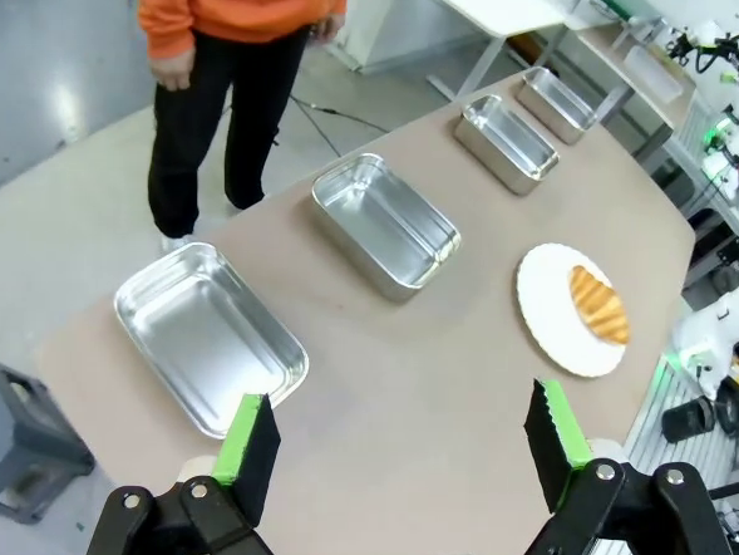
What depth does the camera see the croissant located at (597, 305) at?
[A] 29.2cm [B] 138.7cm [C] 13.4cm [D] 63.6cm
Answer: [D]
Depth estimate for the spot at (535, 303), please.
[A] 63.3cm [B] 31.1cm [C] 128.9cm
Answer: [A]
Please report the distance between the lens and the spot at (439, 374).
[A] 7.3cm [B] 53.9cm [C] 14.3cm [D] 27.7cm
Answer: [B]
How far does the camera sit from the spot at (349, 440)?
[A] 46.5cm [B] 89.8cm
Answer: [A]
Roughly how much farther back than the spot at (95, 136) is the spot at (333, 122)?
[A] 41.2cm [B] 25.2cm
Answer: [A]
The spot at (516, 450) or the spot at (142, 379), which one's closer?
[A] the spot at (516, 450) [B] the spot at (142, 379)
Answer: [B]
